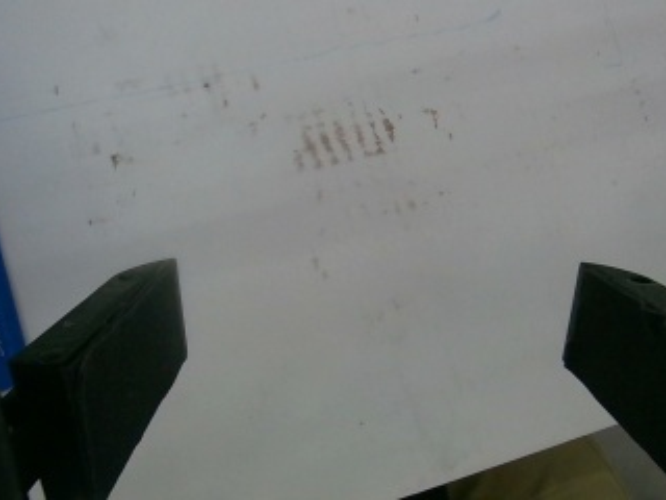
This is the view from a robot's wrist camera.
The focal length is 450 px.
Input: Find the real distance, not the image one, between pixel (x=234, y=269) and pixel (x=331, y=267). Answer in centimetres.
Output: Straight-line distance, pixel (x=234, y=269) to pixel (x=331, y=267): 6.3 centimetres.
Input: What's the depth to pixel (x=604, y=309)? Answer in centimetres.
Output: Seen from the camera, pixel (x=604, y=309) lies at a depth of 8.5 centimetres.
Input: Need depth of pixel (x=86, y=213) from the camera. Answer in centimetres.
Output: The scene depth at pixel (x=86, y=213) is 28.2 centimetres.
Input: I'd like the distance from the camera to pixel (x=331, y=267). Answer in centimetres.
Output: From the lens, pixel (x=331, y=267) is about 29.9 centimetres away.
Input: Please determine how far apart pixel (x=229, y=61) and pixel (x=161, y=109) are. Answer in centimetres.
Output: As the crow flies, pixel (x=229, y=61) to pixel (x=161, y=109) is 5.6 centimetres.
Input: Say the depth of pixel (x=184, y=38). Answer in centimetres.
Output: The distance between the lens and pixel (x=184, y=38) is 29.8 centimetres.
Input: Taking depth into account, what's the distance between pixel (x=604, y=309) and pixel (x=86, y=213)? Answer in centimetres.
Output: Pixel (x=86, y=213) lies at a distance from pixel (x=604, y=309) of about 28.7 centimetres.
